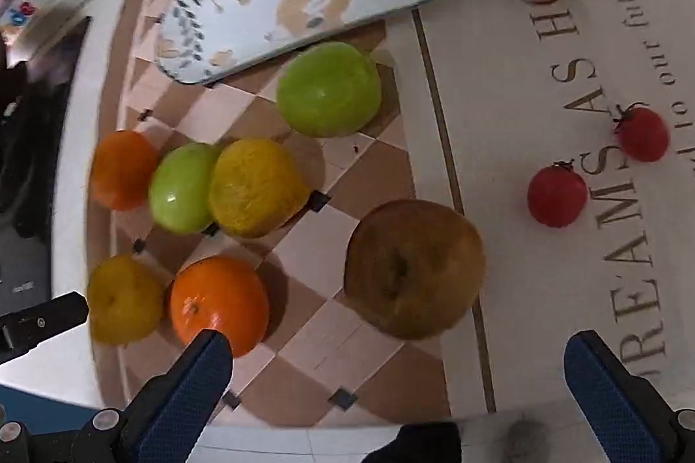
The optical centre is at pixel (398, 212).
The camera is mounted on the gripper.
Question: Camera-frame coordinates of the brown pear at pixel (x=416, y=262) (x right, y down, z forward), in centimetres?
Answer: (0.8, 1.8, 16.6)

